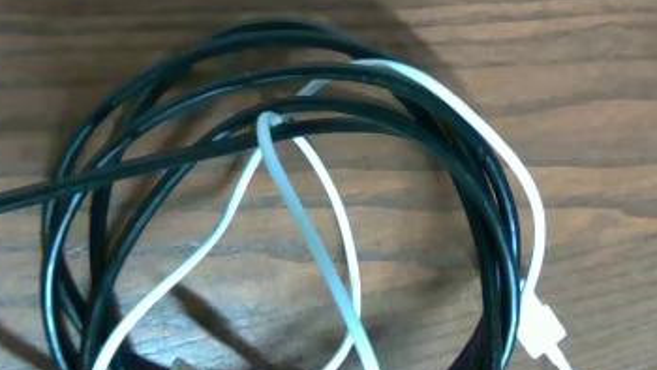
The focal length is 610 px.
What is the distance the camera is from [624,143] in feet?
0.749

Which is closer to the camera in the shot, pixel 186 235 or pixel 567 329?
pixel 186 235

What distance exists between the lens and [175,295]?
0.181 m

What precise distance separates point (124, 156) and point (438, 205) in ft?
0.332

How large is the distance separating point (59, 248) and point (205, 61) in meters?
0.067

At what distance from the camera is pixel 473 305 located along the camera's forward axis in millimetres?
211

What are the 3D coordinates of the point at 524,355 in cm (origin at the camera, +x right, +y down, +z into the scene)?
(7.1, 6.2, 21.8)

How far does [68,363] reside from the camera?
16.6cm

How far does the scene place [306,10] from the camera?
191 millimetres

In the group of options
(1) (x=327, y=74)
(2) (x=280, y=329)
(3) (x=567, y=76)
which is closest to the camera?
(1) (x=327, y=74)

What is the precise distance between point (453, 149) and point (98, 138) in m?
0.100

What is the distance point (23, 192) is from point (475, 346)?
12.7 centimetres

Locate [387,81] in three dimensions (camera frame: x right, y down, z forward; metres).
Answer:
(0.016, -0.028, 0.164)

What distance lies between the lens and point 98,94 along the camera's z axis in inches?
6.83

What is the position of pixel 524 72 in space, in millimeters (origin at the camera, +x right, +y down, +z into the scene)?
(69, -40, 214)

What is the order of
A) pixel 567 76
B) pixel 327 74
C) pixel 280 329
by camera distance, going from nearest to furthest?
1. pixel 327 74
2. pixel 280 329
3. pixel 567 76

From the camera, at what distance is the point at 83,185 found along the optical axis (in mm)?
152

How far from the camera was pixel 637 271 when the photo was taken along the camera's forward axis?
0.761ft

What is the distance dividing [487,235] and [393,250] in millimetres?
40

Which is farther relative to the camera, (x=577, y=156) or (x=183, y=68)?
(x=577, y=156)

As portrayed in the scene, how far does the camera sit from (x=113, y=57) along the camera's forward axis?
0.572 ft

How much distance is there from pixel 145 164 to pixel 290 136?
0.131 ft

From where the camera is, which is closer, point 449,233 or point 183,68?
point 183,68
